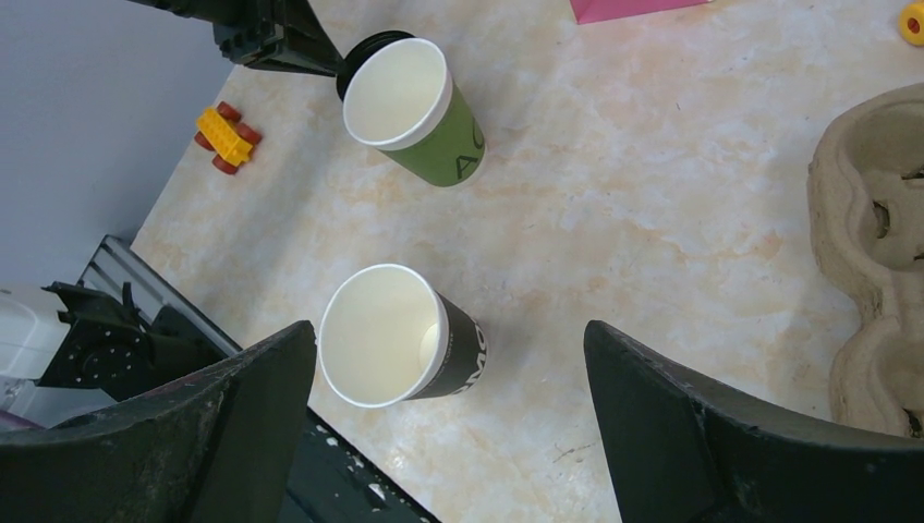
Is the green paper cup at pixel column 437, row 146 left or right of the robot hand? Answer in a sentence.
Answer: In the photo, the green paper cup at pixel column 437, row 146 is found to the left of the gripper.
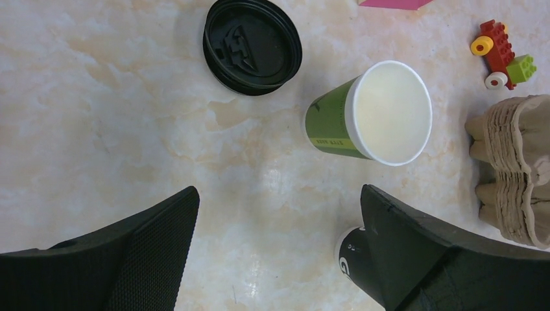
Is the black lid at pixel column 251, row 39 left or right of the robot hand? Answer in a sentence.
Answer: In the photo, the black lid at pixel column 251, row 39 is found to the left of the gripper.
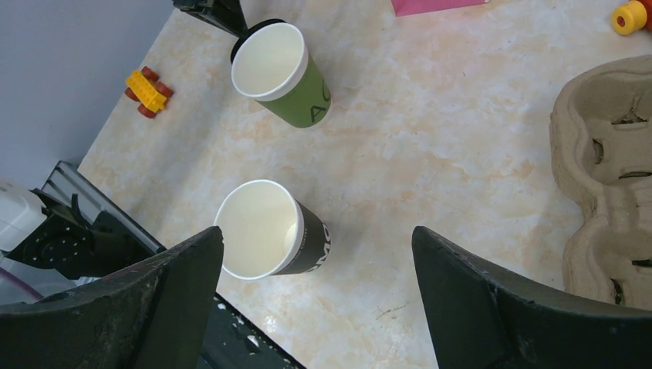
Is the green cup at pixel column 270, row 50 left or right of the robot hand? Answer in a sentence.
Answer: In the photo, the green cup at pixel column 270, row 50 is found to the left of the gripper.
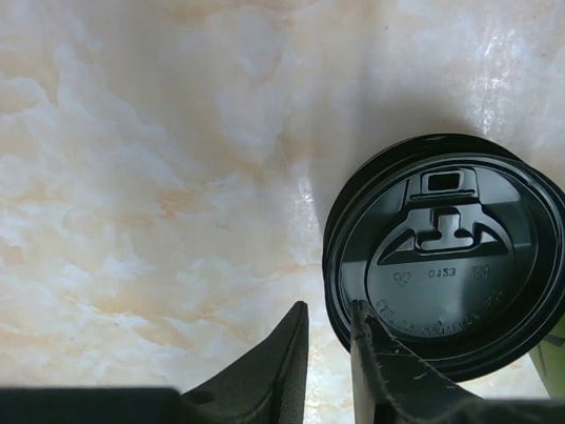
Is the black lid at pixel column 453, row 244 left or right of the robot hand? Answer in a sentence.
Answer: In the photo, the black lid at pixel column 453, row 244 is found to the right of the gripper.
